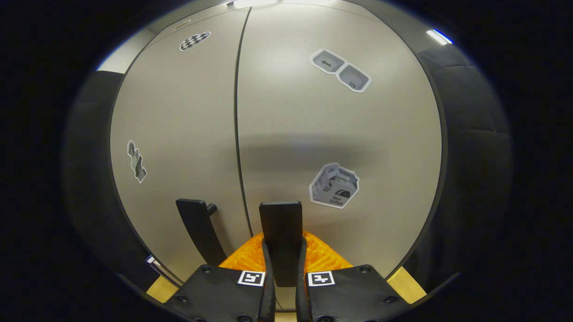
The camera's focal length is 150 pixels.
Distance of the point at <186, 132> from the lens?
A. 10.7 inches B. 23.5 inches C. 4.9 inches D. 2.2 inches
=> C
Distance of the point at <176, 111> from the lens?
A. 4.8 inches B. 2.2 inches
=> A
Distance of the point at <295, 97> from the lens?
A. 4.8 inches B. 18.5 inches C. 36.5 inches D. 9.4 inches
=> A
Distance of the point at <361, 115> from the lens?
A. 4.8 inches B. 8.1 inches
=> A
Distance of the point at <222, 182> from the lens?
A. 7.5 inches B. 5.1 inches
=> B
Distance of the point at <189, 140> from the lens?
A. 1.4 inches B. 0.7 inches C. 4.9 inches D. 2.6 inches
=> C
